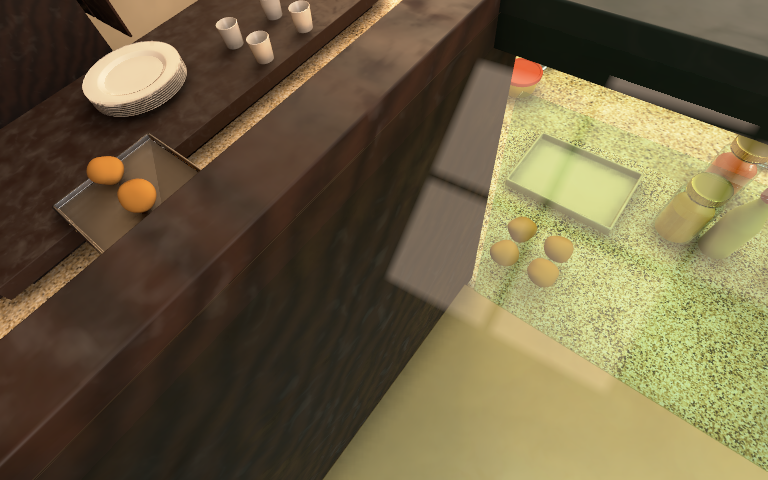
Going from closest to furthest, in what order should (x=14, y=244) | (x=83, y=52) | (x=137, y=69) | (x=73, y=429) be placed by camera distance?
(x=73, y=429) < (x=14, y=244) < (x=137, y=69) < (x=83, y=52)

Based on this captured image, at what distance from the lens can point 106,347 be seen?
17.3 cm

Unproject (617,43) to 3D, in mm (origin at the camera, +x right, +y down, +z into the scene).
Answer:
(149, -125, 264)

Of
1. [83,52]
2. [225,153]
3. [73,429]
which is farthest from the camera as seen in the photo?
[83,52]

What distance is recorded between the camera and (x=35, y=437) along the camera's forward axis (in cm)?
16.0

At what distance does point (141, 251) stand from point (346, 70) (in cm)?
15.2

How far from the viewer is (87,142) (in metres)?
0.97

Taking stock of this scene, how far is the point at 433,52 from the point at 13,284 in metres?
0.95

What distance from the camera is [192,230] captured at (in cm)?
20.0

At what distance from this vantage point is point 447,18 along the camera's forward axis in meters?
0.27

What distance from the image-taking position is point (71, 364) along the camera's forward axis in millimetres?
171

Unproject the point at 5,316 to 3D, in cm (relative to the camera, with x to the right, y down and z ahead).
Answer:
(-75.4, 15.2, 82.4)

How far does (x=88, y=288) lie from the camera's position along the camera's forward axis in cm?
18.9

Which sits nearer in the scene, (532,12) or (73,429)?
(73,429)

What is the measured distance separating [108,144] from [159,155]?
152 millimetres

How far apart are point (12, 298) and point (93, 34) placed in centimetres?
73.4

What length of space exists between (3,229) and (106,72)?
0.45 meters

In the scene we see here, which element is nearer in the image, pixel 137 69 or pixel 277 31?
pixel 137 69

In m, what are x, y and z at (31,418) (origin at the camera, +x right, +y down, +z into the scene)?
(-0.137, 0.069, 0.161)

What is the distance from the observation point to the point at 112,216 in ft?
2.77

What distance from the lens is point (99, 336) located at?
0.577ft

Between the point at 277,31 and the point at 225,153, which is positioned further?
the point at 277,31

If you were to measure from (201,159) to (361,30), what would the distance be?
0.59 m
